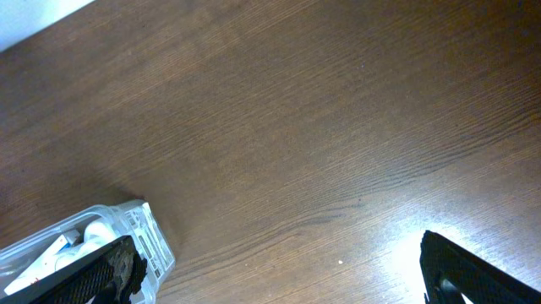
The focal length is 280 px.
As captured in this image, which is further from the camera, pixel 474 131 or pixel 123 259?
pixel 474 131

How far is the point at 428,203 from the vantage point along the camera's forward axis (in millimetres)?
369

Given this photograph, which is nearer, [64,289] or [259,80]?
[64,289]

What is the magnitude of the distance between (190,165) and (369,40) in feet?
0.978

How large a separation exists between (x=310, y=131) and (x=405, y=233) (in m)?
0.190

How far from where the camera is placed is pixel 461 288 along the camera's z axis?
0.073m

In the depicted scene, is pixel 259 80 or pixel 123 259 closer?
pixel 123 259

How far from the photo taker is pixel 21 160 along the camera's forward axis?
1.310ft

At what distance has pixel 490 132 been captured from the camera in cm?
36.0

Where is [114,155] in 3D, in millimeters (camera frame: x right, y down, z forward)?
(-220, 7, 391)

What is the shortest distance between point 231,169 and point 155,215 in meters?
0.129

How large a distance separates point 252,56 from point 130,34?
0.577ft

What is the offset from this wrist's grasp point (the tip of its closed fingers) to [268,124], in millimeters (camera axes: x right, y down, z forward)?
(1, -71, 282)

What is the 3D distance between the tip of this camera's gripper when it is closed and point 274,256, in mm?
310

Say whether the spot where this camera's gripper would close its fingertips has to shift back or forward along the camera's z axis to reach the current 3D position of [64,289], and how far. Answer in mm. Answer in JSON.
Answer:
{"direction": "back", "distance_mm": 33}

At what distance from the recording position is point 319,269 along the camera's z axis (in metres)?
0.381

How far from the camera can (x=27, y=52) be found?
393 millimetres

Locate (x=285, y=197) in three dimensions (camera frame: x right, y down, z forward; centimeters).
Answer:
(2.4, 6.4, 37.9)

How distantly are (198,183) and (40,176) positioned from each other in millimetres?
237

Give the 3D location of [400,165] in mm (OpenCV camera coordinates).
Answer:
(178, 19, 368)

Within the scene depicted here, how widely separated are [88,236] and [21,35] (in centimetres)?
31.8

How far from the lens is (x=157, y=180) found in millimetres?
389

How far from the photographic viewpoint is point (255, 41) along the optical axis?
0.374 meters

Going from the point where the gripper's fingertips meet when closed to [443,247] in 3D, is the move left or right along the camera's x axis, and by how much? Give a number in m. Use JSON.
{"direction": "right", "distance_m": 0.052}

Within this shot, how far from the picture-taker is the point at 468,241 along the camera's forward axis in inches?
14.47
